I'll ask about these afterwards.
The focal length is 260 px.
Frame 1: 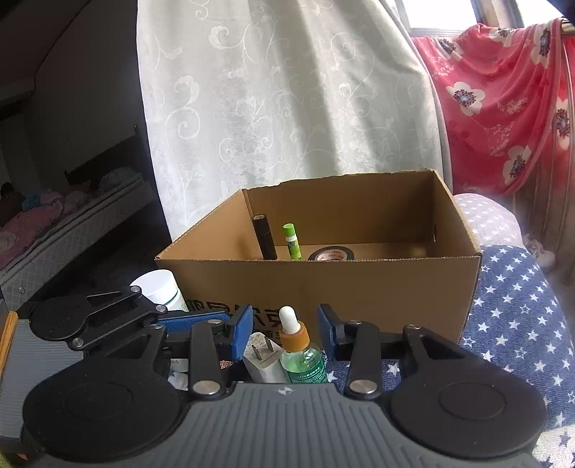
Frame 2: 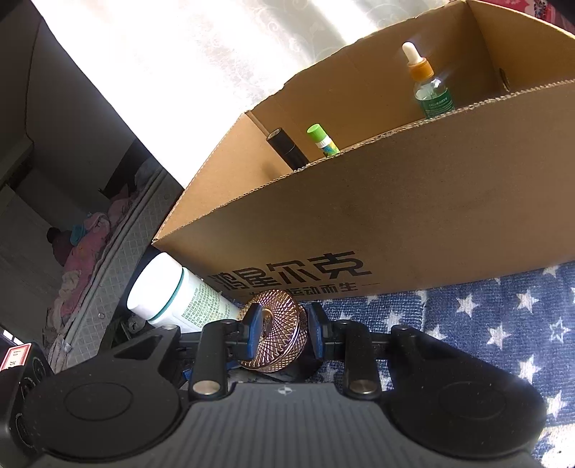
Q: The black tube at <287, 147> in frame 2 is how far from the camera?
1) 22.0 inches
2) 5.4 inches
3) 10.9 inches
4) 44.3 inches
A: 3)
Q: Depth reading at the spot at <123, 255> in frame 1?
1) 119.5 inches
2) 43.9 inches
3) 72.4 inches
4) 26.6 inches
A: 3)
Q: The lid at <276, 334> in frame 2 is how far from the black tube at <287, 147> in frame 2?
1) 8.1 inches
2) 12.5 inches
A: 1)
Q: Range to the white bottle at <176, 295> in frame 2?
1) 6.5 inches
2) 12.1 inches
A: 1)
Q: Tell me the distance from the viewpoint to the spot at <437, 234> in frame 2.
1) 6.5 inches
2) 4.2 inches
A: 2)
